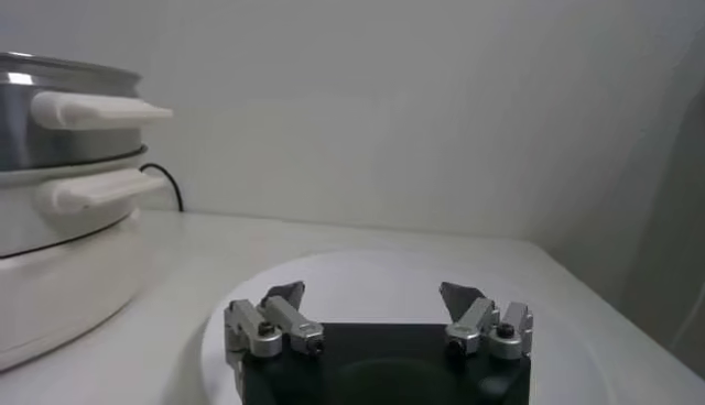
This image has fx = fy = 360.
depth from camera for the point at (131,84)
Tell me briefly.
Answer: Close to 0.323 m.
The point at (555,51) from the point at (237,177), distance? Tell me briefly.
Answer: About 0.566 m, straight-line.
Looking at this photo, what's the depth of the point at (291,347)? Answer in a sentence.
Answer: I'd say 0.145 m.
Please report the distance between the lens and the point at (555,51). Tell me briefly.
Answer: Maybe 0.568 m.
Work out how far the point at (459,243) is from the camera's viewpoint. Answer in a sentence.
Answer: The depth is 0.613 m.
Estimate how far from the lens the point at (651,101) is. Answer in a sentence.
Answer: It's 0.589 m away.
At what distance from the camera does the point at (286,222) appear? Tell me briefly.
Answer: Somewhere near 0.648 m.
